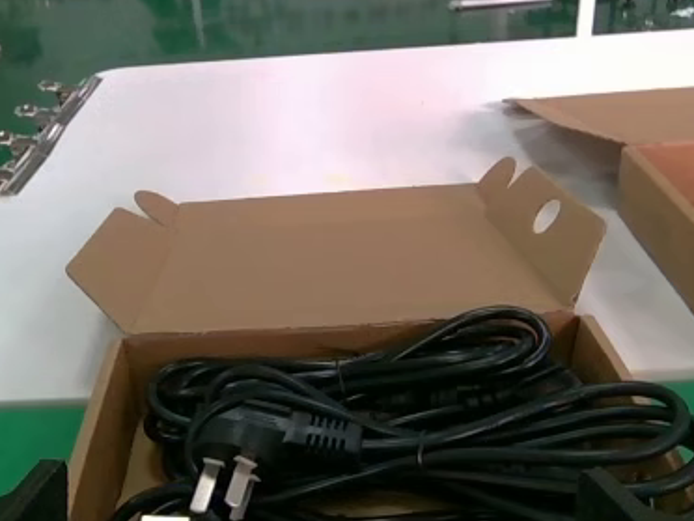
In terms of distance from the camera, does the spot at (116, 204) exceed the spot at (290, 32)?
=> no
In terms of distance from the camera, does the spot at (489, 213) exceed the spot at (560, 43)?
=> no
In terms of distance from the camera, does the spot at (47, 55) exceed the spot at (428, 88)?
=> yes
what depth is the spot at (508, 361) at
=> About 36.5 cm.
